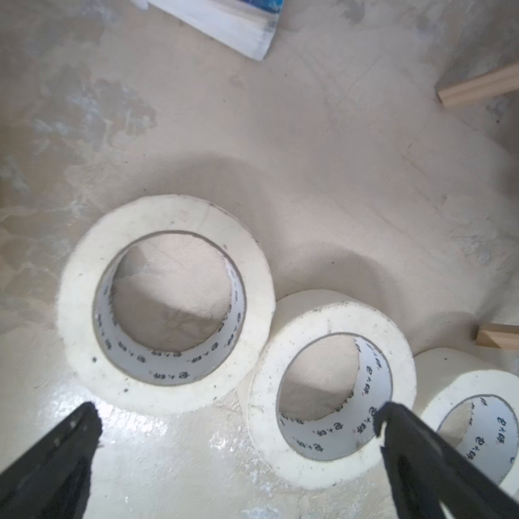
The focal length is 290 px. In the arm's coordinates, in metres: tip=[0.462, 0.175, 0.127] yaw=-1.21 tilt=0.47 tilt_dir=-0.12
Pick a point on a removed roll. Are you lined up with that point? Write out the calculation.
Removed roll: pixel (456, 379)
Where the gripper would land: (208, 326)
Error right in the picture: about 0.169 m
Error up in the picture: about -0.035 m
Picture right, in the arm's axes = (cos(yaw), sin(yaw)) = (cos(-1.21), sin(-1.21)) = (0.353, -0.936)
Picture up, in the arm's axes = (-sin(yaw), cos(yaw)) = (0.936, 0.353)
Move = error right * picture right + error up * picture up = 0.169 * (0.353, -0.936) + (-0.035) * (0.936, 0.353) = (0.027, -0.171) m
Target = tip + move = (0.462, 0.175) + (0.027, -0.171) = (0.489, 0.004) m
Length of the move = sqrt(0.027^2 + (-0.171)^2) = 0.173 m
Lined up (within 0.02 m)? 0.173 >= 0.02, so no
